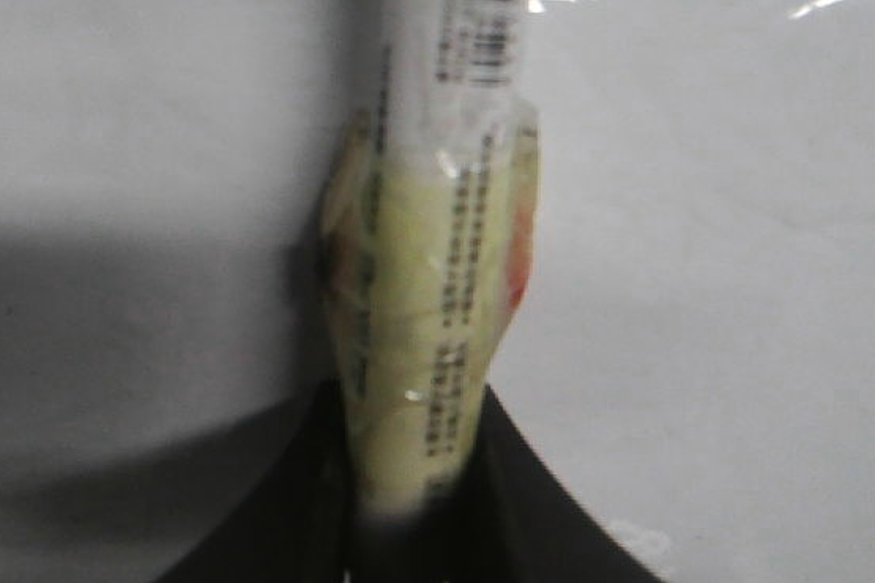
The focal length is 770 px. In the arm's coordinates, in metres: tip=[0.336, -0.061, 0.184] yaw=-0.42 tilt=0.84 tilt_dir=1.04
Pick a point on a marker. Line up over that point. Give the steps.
Marker: pixel (445, 235)
Going straight down, the gripper lands at: (403, 440)
Offset right in the image ≈ -0.004 m
Offset up in the image ≈ 0.010 m
Image right, in the arm's axes = (cos(yaw), sin(yaw)) = (cos(-0.42), sin(-0.42)) = (0.913, -0.408)
Image up, in the arm's axes = (-sin(yaw), cos(yaw)) = (0.408, 0.913)
Move = offset right · image right + offset up · image up = -0.004 · (0.913, -0.408) + 0.010 · (0.408, 0.913) = (0.000, 0.011) m
Goal = tip + move = (0.336, -0.061) + (0.000, 0.011) = (0.336, -0.050) m
Distance to move = √(0.000² + 0.011²) = 0.011 m
Lined up already (within 0.02 m)? 0.011 < 0.02, so yes
